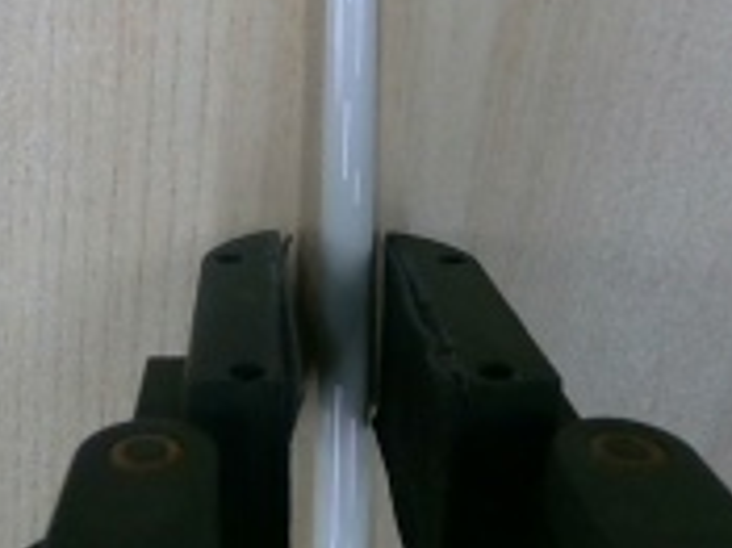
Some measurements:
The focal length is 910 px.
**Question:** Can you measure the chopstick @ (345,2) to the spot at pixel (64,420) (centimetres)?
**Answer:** 6.1 cm.

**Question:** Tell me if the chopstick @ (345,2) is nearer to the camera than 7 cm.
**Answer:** No.

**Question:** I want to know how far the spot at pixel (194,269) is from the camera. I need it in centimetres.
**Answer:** 10.8 cm.

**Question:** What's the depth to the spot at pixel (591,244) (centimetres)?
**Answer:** 11.3 cm.

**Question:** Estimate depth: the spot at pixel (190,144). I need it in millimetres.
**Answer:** 104 mm.

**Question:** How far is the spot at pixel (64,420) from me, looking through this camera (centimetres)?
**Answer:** 11.1 cm.

